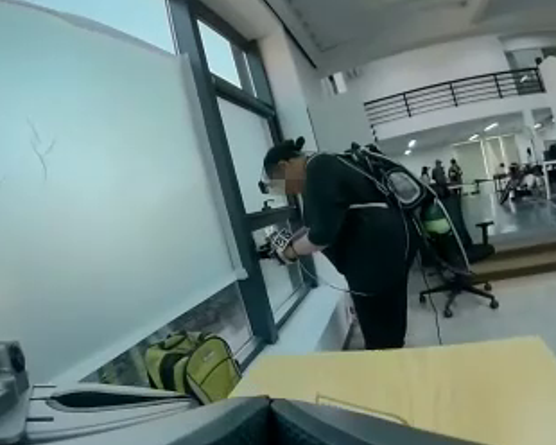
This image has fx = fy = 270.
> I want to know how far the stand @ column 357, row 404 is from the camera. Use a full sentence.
Measured from the camera, the stand @ column 357, row 404 is 0.37 meters away.
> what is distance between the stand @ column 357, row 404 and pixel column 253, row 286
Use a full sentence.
The segment joining the stand @ column 357, row 404 and pixel column 253, row 286 has a length of 1.03 meters.
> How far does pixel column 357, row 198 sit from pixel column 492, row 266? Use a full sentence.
The 3D distance between pixel column 492, row 266 and pixel column 357, row 198 comes to 2.03 meters.
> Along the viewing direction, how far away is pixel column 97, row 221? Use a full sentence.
The camera is separated from pixel column 97, row 221 by 0.77 meters.
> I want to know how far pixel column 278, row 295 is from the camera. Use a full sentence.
Along the camera's viewing axis, pixel column 278, row 295 is 1.80 meters out.
